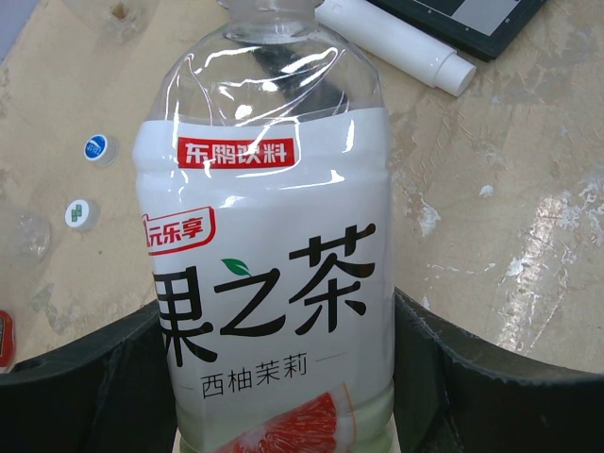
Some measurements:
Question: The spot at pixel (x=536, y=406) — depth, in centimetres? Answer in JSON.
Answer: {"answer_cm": 5}

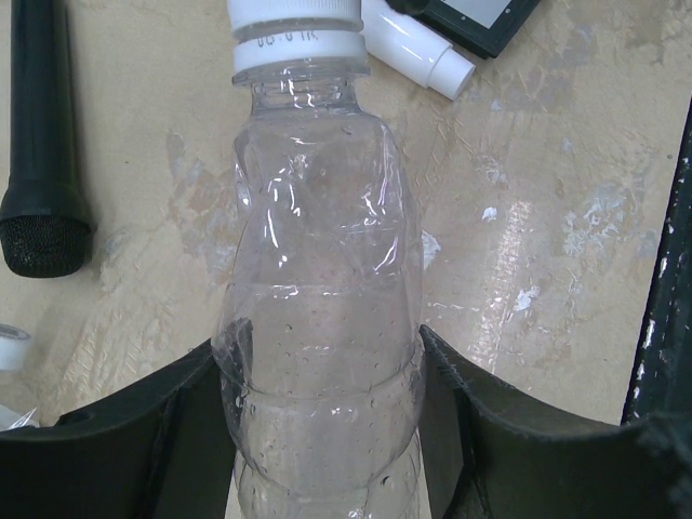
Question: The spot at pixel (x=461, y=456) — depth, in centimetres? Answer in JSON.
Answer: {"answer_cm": 8}

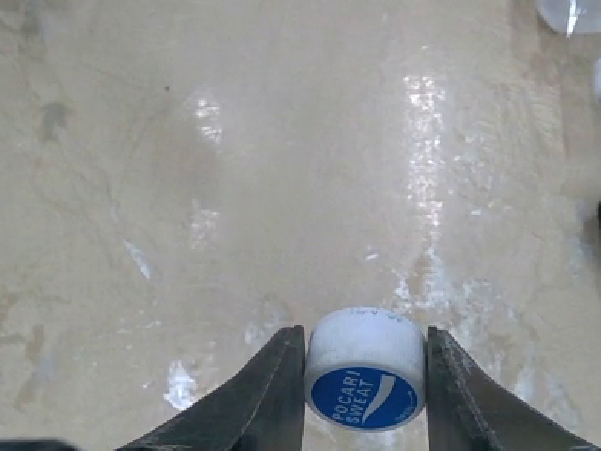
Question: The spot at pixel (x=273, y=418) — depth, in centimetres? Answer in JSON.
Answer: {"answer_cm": 10}

